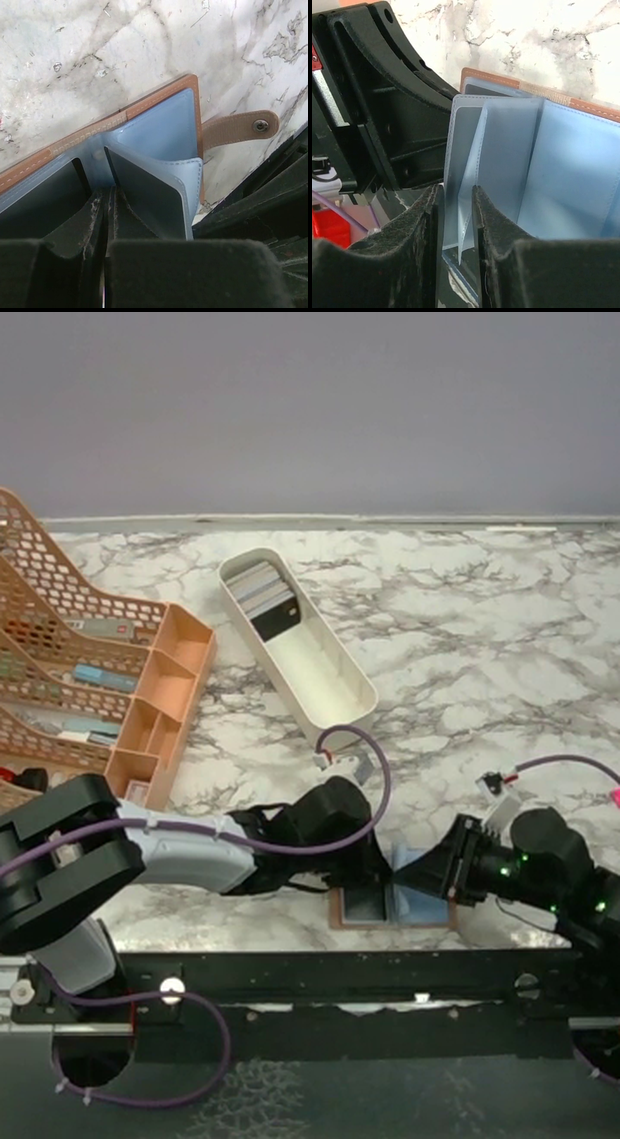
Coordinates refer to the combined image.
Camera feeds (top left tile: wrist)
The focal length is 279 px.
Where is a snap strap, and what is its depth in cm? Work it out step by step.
Location: (235, 127)
Opposite edges: (235, 114), (242, 141)
Apparent size = √((242 - 235)² + (141 - 114)²) = 28 px
Real size ≈ 1.9 cm
Distance = focal length · real size / apparent size = 279 · 1.9 / 28 = 18.9 cm
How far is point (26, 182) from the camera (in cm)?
11.9
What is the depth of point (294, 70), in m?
0.270
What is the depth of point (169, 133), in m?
0.164
